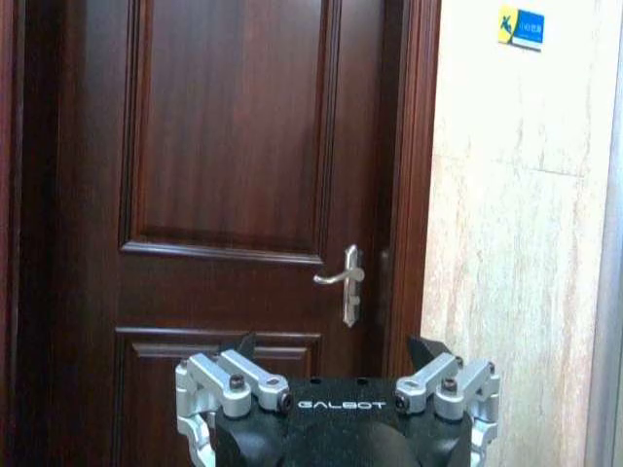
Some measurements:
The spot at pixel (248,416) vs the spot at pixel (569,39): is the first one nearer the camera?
Yes

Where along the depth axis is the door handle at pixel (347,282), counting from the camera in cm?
74.1 cm

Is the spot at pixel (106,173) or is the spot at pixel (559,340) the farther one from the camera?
The spot at pixel (559,340)

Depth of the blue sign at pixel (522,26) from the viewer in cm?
72.4 cm

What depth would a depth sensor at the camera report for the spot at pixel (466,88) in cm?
70.1 cm

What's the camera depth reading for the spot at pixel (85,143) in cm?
63.9 cm

